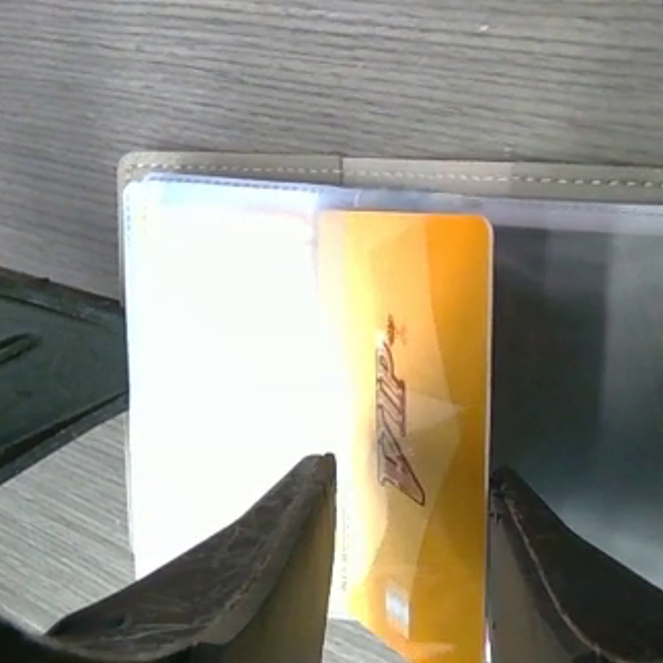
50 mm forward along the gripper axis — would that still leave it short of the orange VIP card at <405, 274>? no
